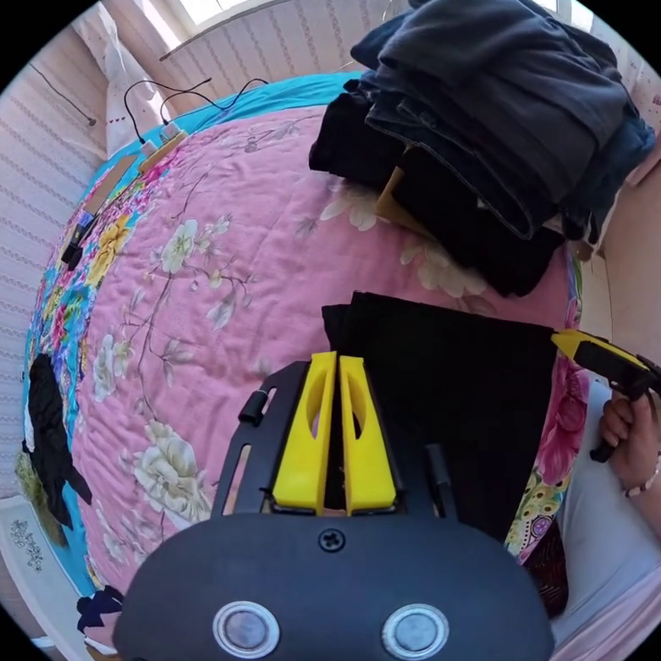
straight-line distance the point at <250, 355> to the point at <349, 281> (cm):
15
d(the point at <234, 300>, the point at <289, 147>) (cm):
33
Distance (the point at <239, 286>, the point at <176, 359>) (cm):
15
the point at <289, 147> or the point at <250, 355> in front:
point at <250, 355>
